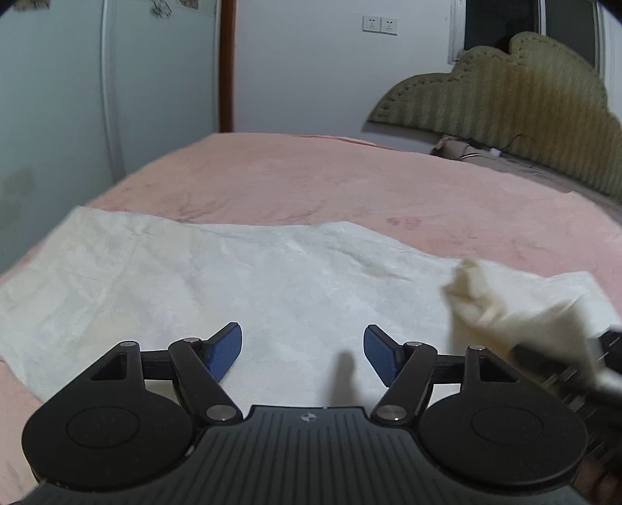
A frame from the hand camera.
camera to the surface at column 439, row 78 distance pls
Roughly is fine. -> 44in
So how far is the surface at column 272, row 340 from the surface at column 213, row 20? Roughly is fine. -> 63in
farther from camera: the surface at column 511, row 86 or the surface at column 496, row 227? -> the surface at column 511, row 86
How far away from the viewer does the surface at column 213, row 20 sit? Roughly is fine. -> 41in
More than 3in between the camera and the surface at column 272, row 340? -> yes
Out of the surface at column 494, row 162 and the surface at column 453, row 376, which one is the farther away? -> the surface at column 494, row 162
